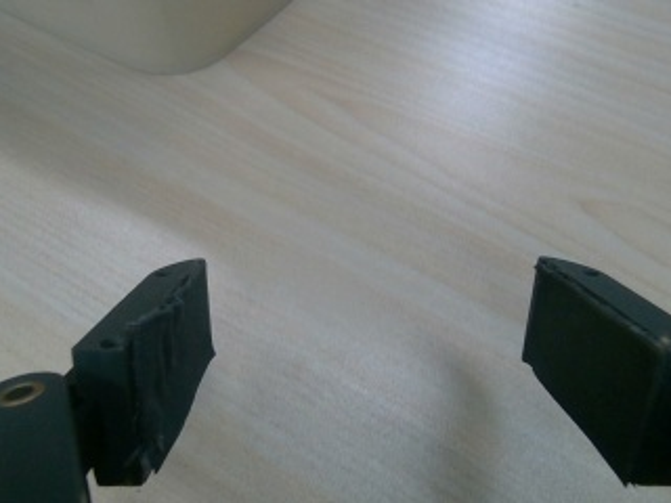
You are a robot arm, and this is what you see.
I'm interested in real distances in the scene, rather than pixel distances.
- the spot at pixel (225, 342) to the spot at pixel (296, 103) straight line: 9.3cm.
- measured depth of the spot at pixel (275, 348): 12.3cm.
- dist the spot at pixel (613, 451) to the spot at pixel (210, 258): 10.7cm.
